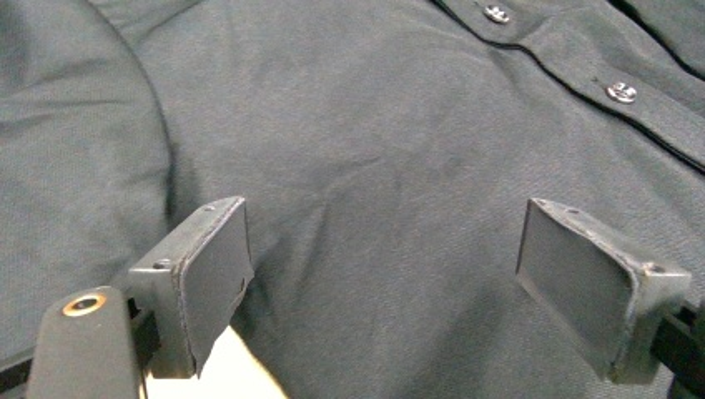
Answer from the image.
(1) I need to know which is nearer the camera, the point at 622,226 or the point at 155,42.
Solution: point at 622,226
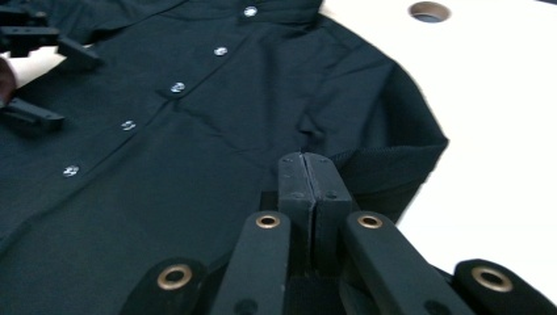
(2) I need to know which is nearer the camera, the point at 499,59 or the point at 426,134.
Solution: point at 426,134
